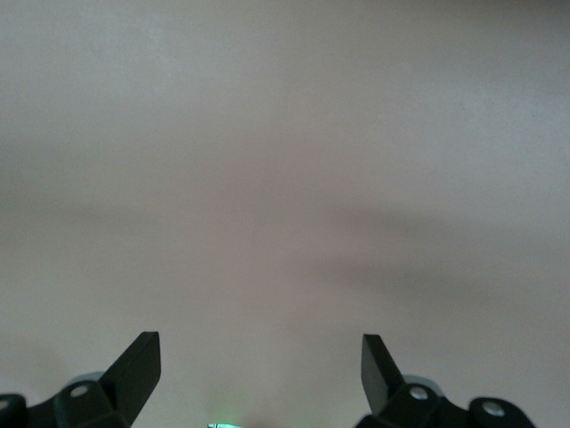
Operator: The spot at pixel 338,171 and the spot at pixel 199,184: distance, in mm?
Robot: 220 mm.
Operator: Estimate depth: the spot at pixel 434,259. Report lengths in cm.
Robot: 57.9 cm.
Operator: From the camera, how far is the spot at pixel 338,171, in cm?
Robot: 54.0 cm.
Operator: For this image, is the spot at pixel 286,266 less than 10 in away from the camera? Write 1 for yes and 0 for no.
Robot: 0
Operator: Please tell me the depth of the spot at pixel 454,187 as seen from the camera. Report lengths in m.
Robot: 0.546 m.
